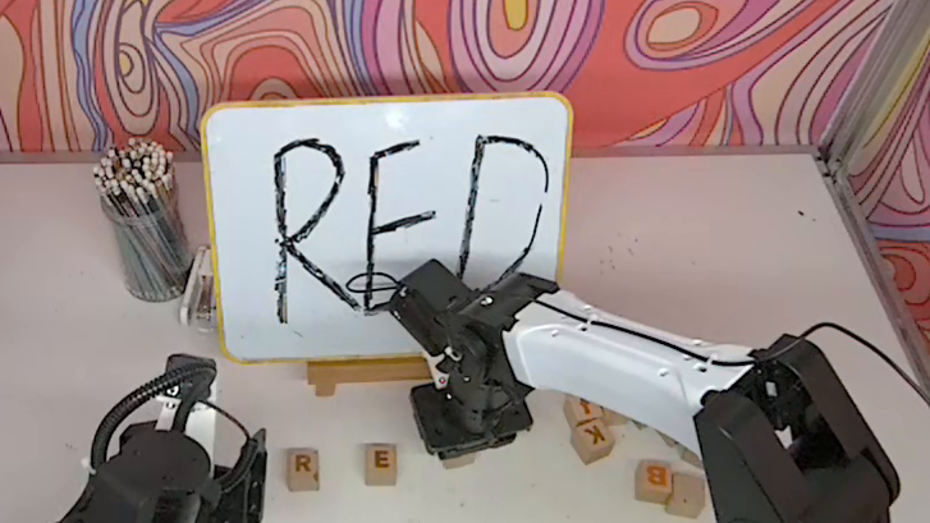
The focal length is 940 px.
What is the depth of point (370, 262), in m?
0.932
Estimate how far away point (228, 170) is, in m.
0.883
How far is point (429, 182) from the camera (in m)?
0.891
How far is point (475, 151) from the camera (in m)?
0.889
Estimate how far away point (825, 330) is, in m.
0.542
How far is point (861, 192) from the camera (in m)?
1.232
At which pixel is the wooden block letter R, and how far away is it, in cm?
(303, 469), 91.8 cm
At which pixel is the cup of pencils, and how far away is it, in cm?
(137, 184), 94.7 cm
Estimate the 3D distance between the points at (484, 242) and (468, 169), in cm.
7.8
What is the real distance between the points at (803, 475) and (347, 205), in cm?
47.6
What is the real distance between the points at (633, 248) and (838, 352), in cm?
58.6
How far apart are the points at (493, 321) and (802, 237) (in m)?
0.636
